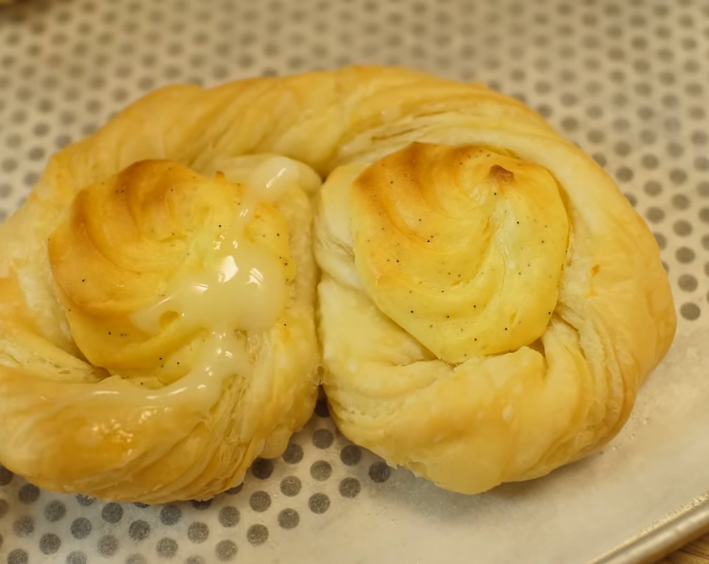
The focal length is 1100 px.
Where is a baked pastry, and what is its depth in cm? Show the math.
Pixel: (480, 290)
Opposite edges: (415, 88), (542, 475)
Size in the image = √((542 - 415)² + (475 - 88)²) = 407 px
Real size ≈ 8.2 cm
Distance from the camera = focal length × real size / size in the image = 1100 × 8.2 / 407 = 22.2 cm
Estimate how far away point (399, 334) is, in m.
0.227
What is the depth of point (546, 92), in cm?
28.4
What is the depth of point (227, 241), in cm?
22.4
